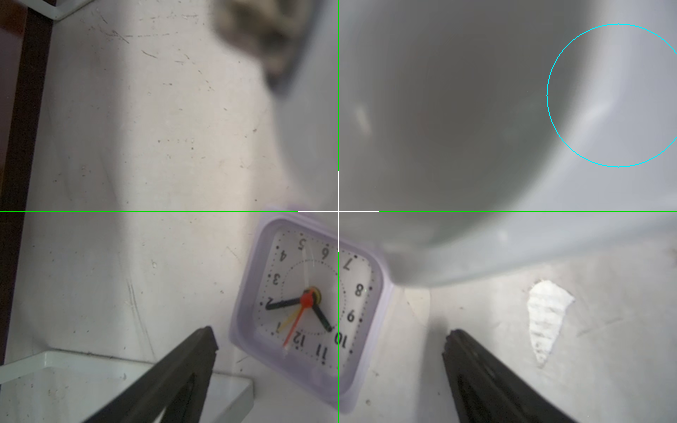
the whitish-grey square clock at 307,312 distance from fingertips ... 1.5 cm
